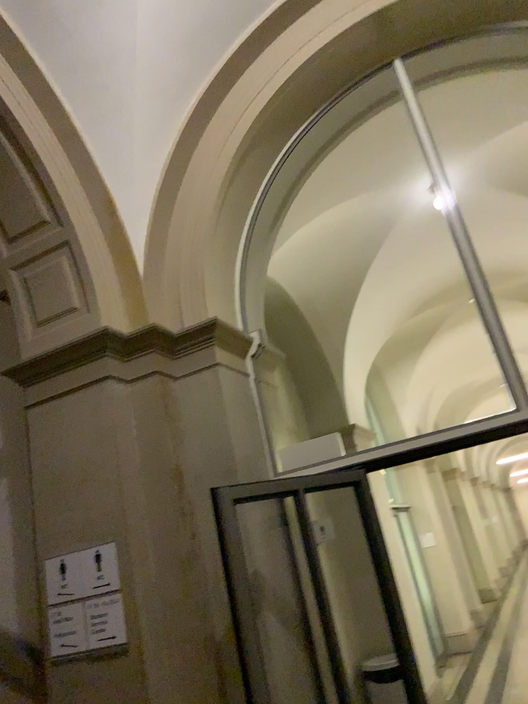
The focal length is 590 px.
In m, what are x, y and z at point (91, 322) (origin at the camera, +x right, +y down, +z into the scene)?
(-0.91, -0.12, 3.11)

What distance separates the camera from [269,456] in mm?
3146

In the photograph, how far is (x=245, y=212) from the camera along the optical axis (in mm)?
3586

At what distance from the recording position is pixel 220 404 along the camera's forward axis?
3055 mm

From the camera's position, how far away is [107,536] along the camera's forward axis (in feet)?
8.84

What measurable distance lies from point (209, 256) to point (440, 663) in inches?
90.1

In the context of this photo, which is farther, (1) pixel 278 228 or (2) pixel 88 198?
(1) pixel 278 228

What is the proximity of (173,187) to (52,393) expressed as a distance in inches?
51.7

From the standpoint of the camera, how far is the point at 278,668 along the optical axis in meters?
2.56

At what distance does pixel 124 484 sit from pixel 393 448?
1.32 m

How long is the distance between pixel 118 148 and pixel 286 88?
1.01 metres

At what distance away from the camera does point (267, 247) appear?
3.89m

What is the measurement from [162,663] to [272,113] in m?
2.88

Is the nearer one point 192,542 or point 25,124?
point 192,542

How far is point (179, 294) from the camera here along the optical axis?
10.4 feet

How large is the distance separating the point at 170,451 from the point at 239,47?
7.45 feet

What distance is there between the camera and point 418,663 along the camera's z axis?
2547 mm

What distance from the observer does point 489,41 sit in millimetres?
3418

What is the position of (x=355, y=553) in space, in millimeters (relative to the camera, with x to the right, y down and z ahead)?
(414, 935, 2633)

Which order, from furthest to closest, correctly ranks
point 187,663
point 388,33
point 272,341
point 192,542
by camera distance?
point 272,341 > point 388,33 > point 192,542 > point 187,663

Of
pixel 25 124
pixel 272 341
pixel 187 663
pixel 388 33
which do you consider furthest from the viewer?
pixel 272 341

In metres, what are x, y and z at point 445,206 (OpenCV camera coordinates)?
(0.98, -0.74, 3.13)

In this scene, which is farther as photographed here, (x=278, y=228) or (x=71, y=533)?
(x=278, y=228)
